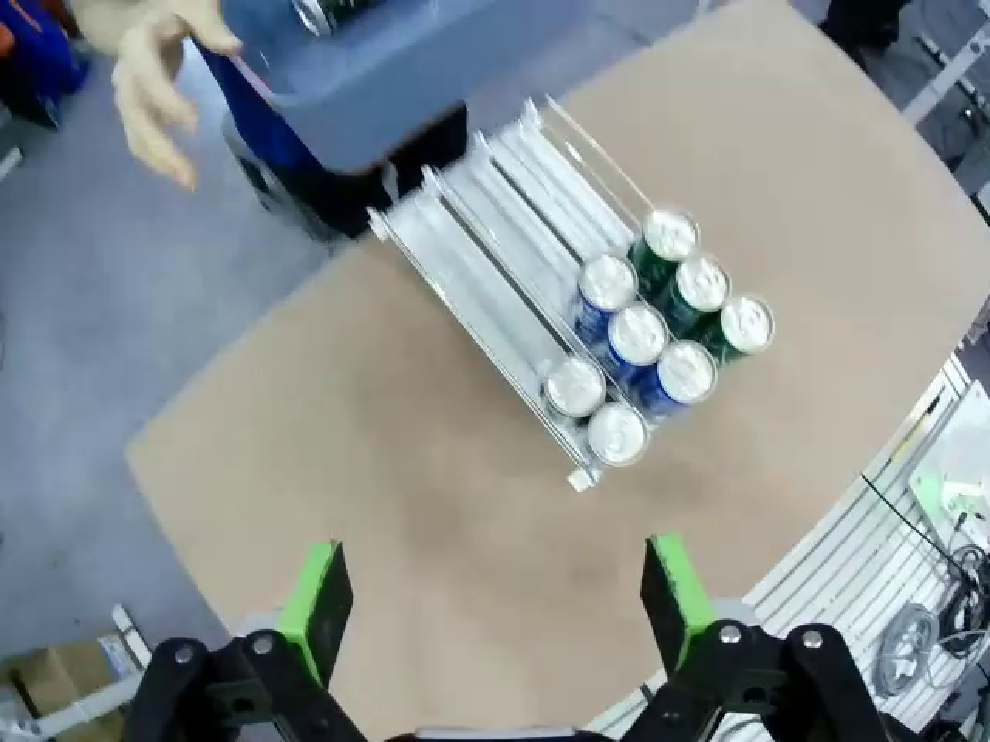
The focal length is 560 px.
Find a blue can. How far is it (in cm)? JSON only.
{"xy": [607, 285], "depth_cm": 46.7}
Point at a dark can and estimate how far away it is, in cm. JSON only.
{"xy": [682, 379], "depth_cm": 45.0}
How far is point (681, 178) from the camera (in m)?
0.631
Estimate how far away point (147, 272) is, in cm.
159.8
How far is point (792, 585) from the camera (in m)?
0.675
